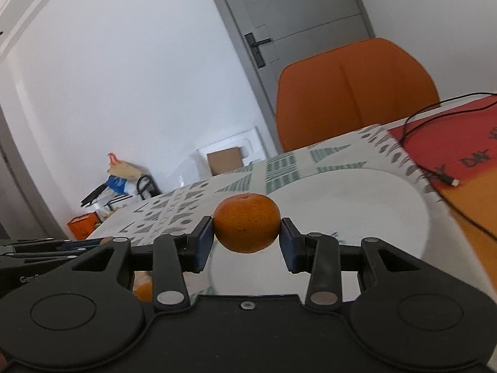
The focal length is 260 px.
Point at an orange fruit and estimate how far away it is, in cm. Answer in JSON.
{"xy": [247, 220], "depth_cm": 12.1}
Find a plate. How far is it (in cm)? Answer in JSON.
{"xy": [350, 204], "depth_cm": 26.5}
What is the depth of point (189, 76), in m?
1.660
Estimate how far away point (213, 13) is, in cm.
148.0
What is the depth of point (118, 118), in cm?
183.8
